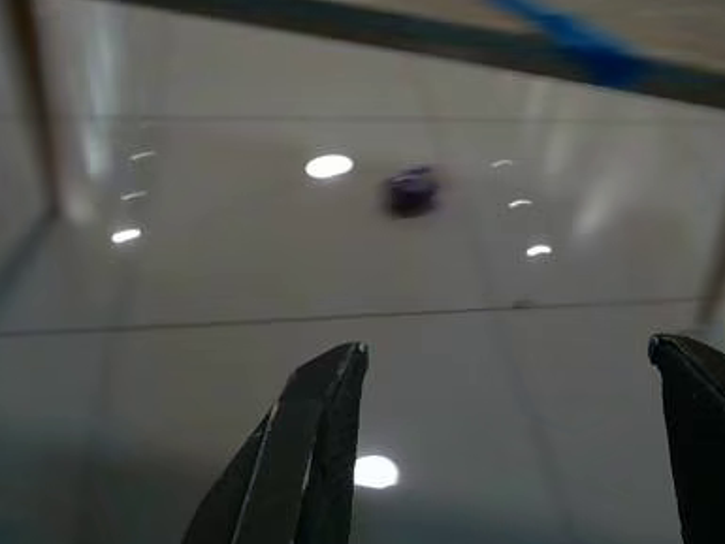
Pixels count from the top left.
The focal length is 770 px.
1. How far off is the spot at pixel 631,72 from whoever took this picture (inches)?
It's 13.1 in away.
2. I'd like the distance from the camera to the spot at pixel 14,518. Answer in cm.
96.6 cm, roughly.
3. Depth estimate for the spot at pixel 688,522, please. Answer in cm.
Maybe 9.3 cm.
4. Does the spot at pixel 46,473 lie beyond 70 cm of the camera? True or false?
True.
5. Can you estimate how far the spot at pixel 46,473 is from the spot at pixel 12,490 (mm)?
40 mm
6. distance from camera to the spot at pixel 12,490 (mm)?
Approximately 991 mm.
